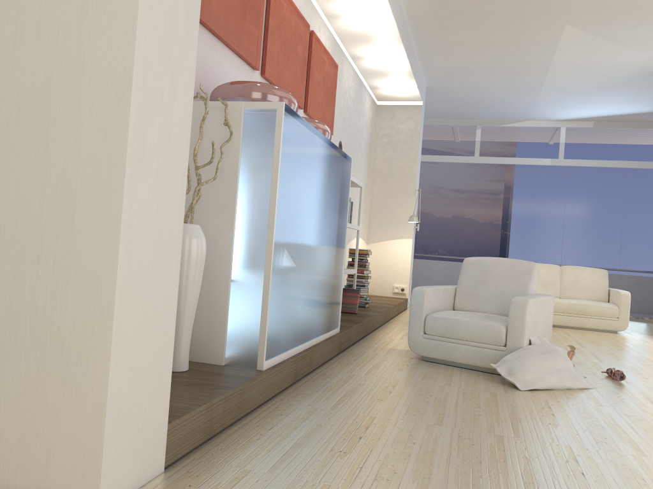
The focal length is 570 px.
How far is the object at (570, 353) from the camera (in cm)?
480.5
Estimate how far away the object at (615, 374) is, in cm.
430.6
